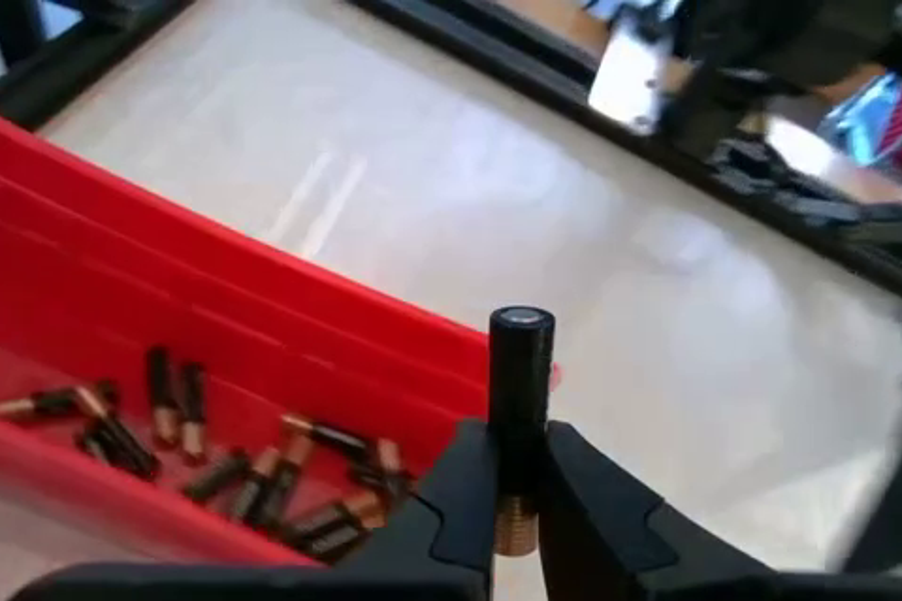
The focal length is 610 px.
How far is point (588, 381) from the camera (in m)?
0.35
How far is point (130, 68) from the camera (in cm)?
35.4
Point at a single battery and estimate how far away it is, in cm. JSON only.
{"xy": [518, 407], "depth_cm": 9.5}
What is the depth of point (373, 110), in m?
0.41
